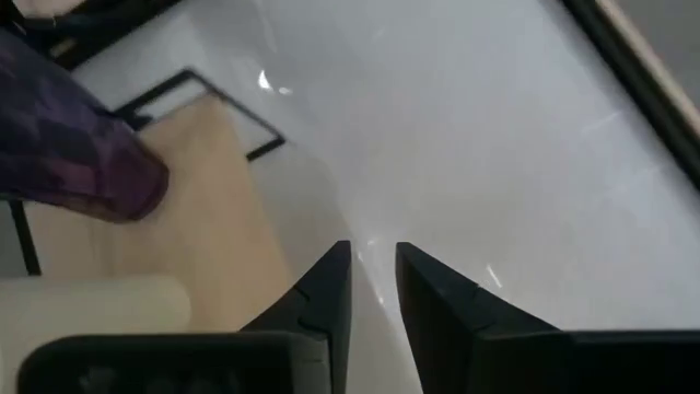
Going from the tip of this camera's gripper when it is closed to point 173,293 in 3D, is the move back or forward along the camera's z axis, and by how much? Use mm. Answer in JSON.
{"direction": "forward", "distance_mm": 156}

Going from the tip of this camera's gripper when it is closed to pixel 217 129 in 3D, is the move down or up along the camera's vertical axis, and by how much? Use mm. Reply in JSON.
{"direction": "up", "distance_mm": 72}

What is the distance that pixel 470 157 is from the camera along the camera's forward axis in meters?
0.390

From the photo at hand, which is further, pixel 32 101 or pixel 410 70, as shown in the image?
pixel 410 70

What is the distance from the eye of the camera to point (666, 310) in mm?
336

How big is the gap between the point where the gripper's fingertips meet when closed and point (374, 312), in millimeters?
301

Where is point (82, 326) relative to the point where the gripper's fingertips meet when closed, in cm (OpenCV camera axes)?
(-16.3, 5.5, 9.2)

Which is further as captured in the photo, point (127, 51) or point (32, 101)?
point (127, 51)

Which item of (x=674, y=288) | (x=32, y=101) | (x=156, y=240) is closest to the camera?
(x=32, y=101)

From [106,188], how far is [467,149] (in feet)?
1.101

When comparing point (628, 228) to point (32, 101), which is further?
point (628, 228)

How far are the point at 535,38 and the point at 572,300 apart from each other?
0.283m

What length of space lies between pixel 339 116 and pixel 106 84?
35.5 centimetres

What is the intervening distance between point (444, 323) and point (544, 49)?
0.418m

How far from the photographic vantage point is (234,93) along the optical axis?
462 millimetres

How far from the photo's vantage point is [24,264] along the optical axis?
494 mm

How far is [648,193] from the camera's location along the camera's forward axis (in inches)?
13.80

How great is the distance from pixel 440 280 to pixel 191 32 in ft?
1.764

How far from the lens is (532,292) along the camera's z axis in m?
0.360

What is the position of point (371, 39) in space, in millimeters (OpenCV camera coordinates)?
(28, -193, 433)

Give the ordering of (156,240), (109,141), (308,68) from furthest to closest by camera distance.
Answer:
(308,68)
(156,240)
(109,141)

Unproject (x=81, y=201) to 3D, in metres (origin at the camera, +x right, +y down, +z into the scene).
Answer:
(-0.174, 0.003, 0.230)

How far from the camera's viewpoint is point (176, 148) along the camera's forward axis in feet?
0.939

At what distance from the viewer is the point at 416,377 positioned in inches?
14.68

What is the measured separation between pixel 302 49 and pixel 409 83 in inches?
5.73

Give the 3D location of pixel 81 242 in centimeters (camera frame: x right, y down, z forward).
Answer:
(-22.6, 3.8, 29.8)

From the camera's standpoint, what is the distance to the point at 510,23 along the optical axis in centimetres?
40.0
